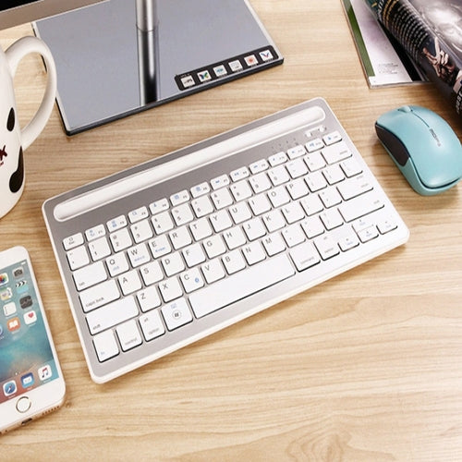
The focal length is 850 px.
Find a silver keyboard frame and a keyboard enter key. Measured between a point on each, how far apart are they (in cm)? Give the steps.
Silver keyboard frame: at (189, 176), depth: about 65.1 cm
Keyboard enter key: at (354, 187), depth: about 64.6 cm
Offset in the image plane: about 12.5 cm
Depth offset = 65.1 - 64.6 = 0.5 cm
Distance = sqrt(offset in the image plane^2 + depth offset^2) = sqrt(12.5^2 + 0.5^2) = 12.5 cm
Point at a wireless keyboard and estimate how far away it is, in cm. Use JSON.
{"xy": [215, 234], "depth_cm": 61.9}
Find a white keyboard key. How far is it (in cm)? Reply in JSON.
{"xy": [242, 282], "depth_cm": 60.5}
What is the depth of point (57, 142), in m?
0.68
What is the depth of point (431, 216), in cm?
65.7
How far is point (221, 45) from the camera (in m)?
0.73
